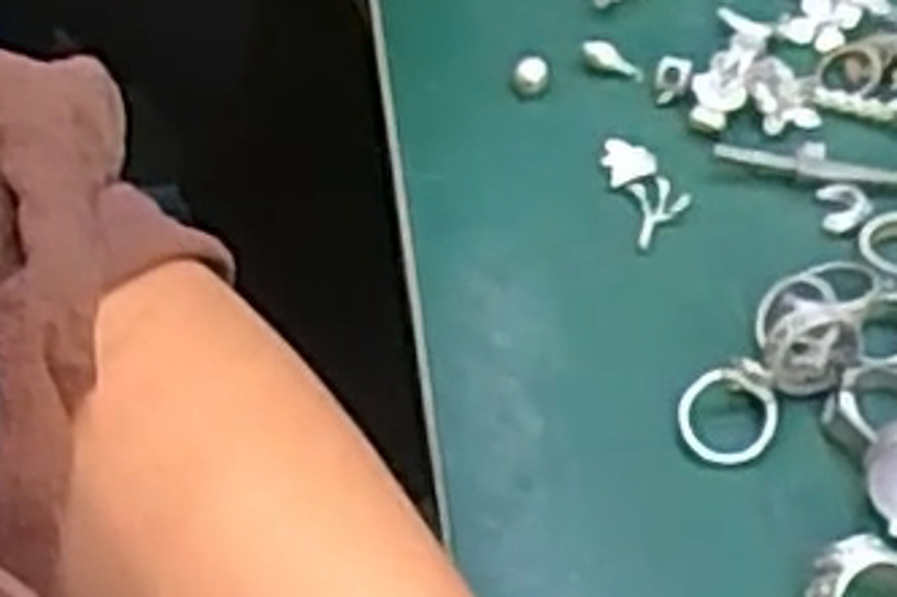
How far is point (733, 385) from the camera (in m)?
0.38
